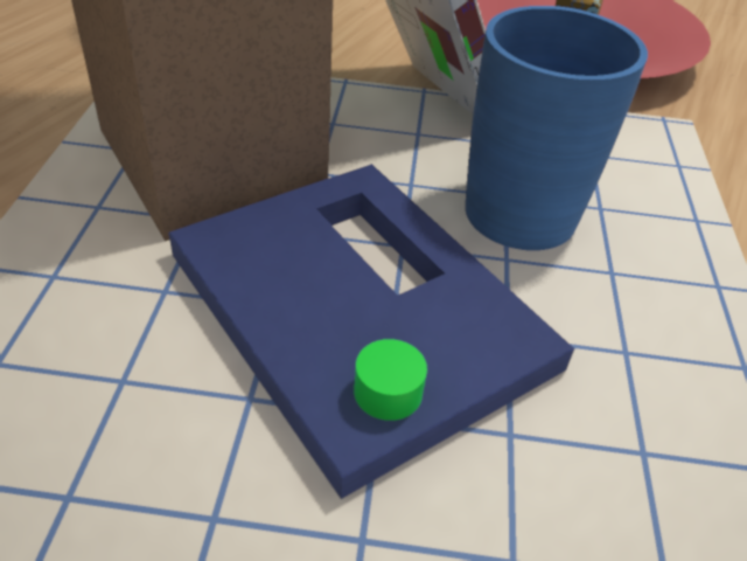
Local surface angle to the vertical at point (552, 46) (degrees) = 1 deg
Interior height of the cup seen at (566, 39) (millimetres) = 80 mm
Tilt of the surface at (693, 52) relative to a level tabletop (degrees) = 30 deg
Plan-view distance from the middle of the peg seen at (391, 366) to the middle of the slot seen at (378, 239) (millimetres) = 77 mm
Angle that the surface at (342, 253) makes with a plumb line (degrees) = 90 deg
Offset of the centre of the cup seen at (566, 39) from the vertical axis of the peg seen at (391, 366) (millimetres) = 132 mm
